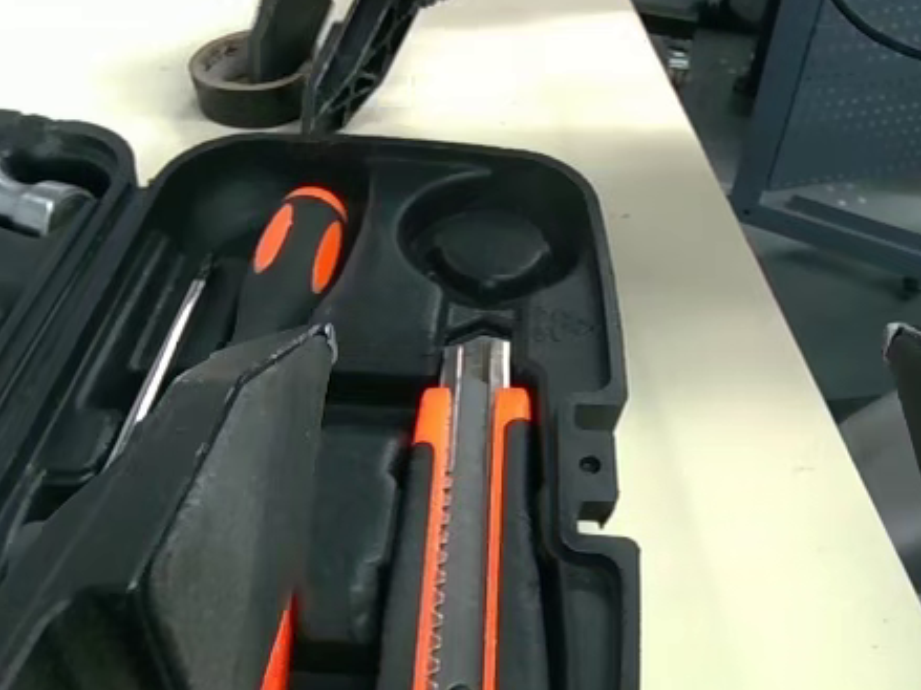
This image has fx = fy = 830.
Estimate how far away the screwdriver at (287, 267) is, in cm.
24.3
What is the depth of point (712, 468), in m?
0.22
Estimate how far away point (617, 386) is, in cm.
21.0
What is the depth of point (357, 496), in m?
0.19
